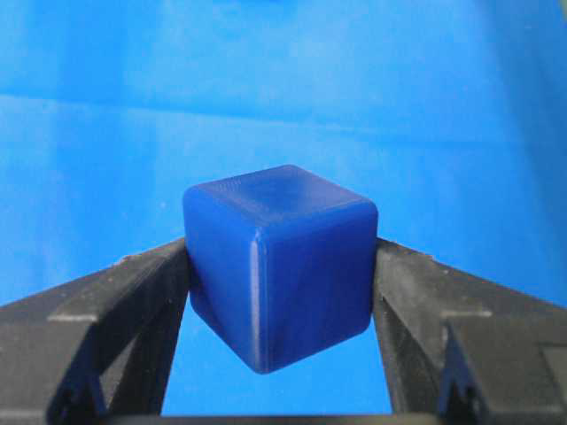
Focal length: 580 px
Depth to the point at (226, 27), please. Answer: Roughly 54.6 centimeters
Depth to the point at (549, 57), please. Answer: Roughly 57.3 centimeters
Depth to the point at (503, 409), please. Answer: Roughly 7.8 centimeters
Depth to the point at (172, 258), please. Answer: Roughly 13.4 centimeters
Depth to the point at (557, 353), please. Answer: Roughly 7.9 centimeters
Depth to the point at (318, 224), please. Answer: Roughly 12.1 centimeters
